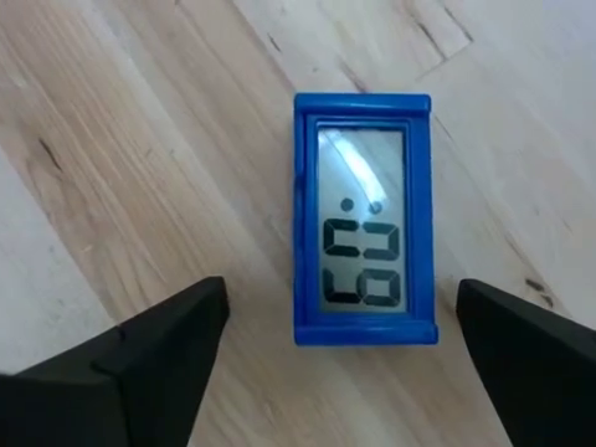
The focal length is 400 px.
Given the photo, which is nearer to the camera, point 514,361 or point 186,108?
point 514,361

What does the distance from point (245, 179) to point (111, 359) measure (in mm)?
58

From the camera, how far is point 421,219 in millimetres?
89

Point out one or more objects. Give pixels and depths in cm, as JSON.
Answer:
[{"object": "blue clock", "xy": [363, 217], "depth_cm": 9.0}]

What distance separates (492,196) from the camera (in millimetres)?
109

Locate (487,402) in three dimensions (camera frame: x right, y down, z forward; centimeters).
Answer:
(5.0, 4.7, 10.4)

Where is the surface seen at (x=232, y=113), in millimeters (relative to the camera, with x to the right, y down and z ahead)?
(-18, -30, 109)

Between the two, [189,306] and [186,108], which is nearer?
[189,306]

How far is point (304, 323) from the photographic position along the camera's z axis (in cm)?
8.7

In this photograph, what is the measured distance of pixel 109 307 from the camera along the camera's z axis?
103mm

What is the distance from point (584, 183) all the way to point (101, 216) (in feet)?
0.431

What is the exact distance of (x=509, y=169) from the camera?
0.110m

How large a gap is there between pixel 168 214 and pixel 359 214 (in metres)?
0.050

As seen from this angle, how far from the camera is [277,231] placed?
106mm

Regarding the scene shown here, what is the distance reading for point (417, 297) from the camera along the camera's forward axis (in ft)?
0.288

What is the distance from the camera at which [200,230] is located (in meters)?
0.106

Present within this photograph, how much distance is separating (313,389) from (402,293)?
0.117 feet
